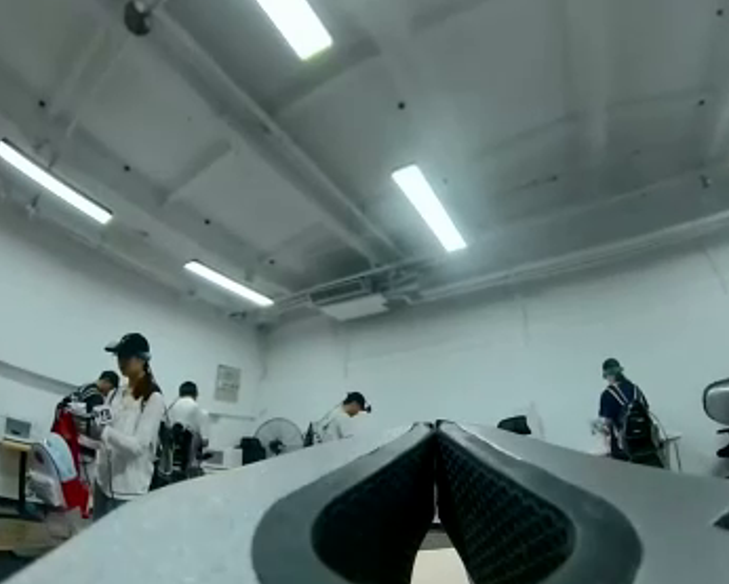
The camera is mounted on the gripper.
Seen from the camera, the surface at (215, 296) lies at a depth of 183.3 in.
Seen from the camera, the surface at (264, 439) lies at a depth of 179.3 in.
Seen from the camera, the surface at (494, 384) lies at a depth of 133.4 in.
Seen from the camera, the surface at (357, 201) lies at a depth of 139.2 in.
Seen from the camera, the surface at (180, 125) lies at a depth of 97.7 in.
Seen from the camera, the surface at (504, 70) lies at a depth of 81.8 in.
